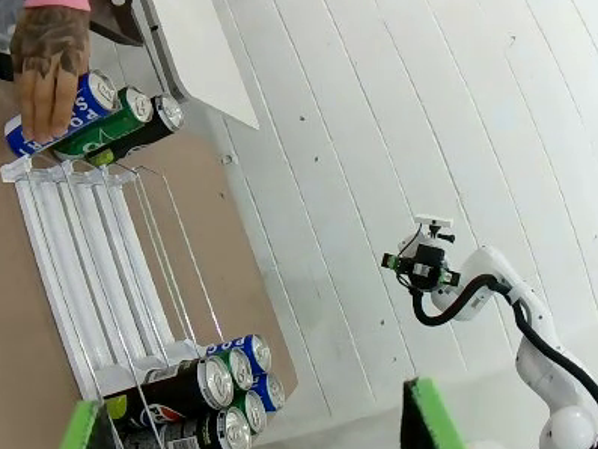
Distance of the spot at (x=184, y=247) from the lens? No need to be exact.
89 cm.
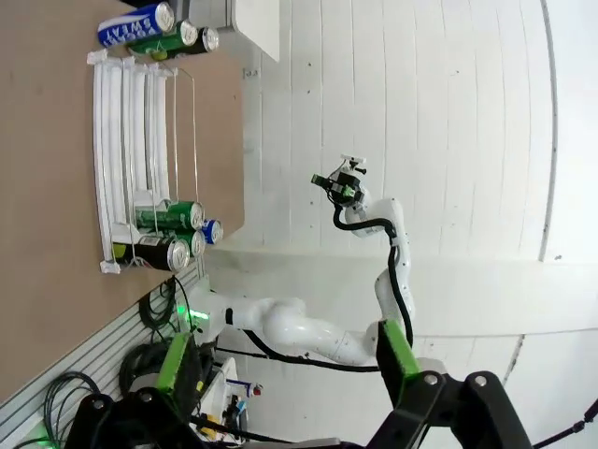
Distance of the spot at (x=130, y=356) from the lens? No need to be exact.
78 cm.
